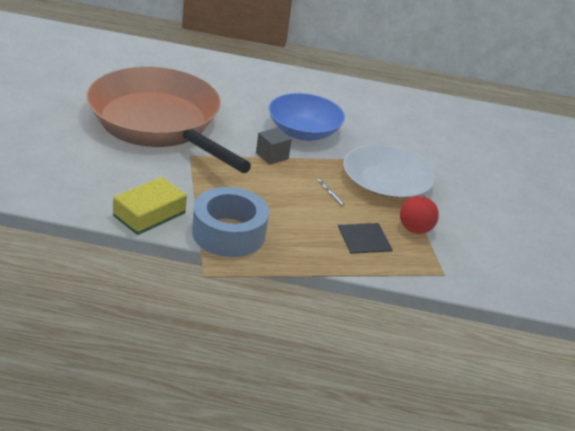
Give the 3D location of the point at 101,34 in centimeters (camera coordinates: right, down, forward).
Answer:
(-39.7, -38.5, 182.9)

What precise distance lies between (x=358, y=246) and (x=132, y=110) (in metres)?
0.524

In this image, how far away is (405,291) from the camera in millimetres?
1276

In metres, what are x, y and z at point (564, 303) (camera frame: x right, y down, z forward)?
(0.419, 0.134, 1.299)

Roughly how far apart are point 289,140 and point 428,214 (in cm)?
29.0

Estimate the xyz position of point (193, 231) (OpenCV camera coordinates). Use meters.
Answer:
(-0.142, 0.024, 1.304)

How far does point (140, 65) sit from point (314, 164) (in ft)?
1.519

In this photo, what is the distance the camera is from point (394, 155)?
1.550 m

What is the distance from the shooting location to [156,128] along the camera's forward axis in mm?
1545

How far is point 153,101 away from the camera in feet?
5.317

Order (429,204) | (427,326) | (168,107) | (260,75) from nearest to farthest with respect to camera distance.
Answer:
(429,204)
(168,107)
(260,75)
(427,326)

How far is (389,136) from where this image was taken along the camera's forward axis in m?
1.638

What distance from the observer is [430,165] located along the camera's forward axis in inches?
61.83

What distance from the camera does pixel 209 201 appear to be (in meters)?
1.315

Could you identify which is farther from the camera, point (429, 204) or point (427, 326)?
point (427, 326)

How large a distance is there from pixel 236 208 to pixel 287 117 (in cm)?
34.2

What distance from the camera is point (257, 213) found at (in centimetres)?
130.1

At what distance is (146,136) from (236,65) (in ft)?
1.290

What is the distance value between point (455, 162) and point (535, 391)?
1.093m

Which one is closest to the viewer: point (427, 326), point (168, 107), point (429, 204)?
point (429, 204)

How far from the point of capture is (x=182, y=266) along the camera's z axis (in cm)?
266.5
